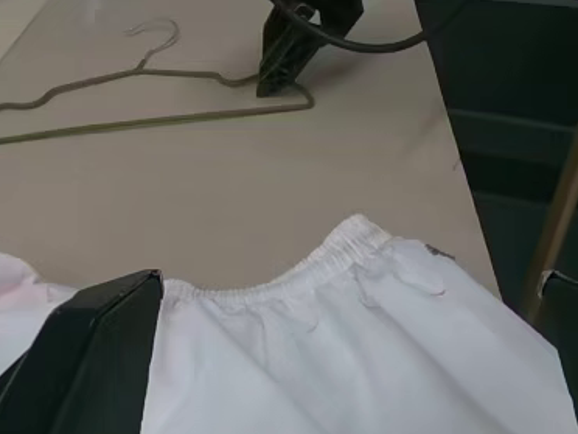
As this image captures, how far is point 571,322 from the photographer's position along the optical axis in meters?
0.096

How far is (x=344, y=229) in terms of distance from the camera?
0.332m

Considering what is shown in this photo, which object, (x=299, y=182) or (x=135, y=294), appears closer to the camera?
(x=135, y=294)

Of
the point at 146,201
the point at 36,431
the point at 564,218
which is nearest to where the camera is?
the point at 36,431

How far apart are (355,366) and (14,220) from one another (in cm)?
23.8

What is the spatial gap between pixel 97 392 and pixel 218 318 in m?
0.228

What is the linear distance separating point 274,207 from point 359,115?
121 mm

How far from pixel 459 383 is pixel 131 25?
478 millimetres

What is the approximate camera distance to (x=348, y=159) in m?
0.416

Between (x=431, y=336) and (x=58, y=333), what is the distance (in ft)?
0.769

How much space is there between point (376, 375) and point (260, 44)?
1.191 feet

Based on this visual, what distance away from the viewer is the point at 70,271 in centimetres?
34.5

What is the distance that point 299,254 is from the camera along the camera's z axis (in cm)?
34.9

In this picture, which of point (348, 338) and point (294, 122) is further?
point (294, 122)

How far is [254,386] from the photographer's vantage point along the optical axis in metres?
0.263

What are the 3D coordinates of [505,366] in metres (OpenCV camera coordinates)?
(0.096, 0.067, 0.266)

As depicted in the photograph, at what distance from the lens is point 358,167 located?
0.410 m

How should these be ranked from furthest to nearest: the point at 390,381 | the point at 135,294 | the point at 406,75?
the point at 406,75 > the point at 390,381 > the point at 135,294

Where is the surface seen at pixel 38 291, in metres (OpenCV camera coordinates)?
(-0.122, 0.037, 0.295)

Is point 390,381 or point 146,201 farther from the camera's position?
point 146,201

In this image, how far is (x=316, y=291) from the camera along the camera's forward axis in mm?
309

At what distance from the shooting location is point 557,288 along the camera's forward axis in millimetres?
99

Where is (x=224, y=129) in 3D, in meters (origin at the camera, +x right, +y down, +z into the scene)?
(-0.047, -0.062, 0.451)
